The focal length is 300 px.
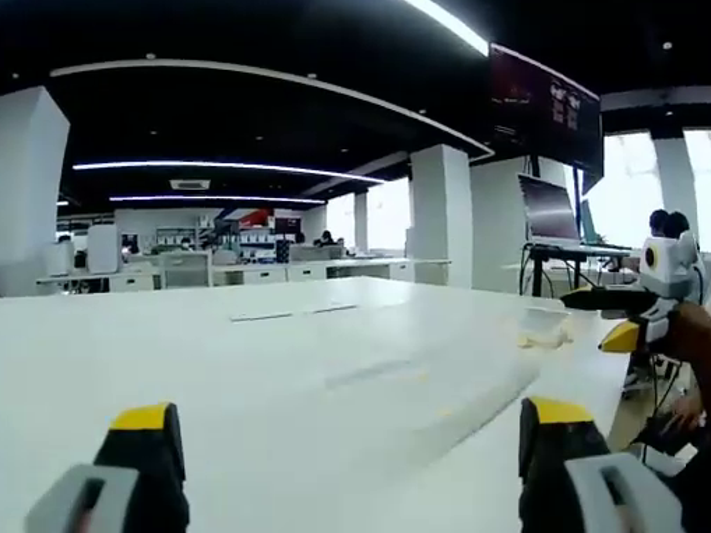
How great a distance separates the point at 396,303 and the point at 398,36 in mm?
2578

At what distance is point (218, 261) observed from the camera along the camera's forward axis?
2.806m

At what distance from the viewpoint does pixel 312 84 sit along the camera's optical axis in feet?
8.440

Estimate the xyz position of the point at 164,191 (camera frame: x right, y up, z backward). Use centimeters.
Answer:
(-370.6, 146.7, -473.6)

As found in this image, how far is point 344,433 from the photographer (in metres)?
0.198

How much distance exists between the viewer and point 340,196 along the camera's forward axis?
5802 mm

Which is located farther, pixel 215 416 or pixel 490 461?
pixel 215 416

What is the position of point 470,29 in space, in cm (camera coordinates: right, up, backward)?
(90.5, 183.4, -160.8)

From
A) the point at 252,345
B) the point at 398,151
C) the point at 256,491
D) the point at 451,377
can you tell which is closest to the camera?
the point at 256,491

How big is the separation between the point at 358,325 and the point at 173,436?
45.7 centimetres

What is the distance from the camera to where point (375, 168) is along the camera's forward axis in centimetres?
526.2

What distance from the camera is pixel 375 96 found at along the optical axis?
3.048m

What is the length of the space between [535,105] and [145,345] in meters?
1.223

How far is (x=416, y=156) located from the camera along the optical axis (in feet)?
15.302

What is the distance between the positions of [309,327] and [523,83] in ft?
3.266

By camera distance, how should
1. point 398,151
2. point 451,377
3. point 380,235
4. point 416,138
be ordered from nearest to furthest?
point 451,377 → point 416,138 → point 398,151 → point 380,235

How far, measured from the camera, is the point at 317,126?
3795 mm

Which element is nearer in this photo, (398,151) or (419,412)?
(419,412)

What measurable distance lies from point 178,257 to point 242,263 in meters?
1.001

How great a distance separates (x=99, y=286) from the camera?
1.725 meters

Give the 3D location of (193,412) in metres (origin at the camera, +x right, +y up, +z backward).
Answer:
(-0.141, -0.127, -0.206)

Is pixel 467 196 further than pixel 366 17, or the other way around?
pixel 467 196

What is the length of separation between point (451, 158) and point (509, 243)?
167.3cm
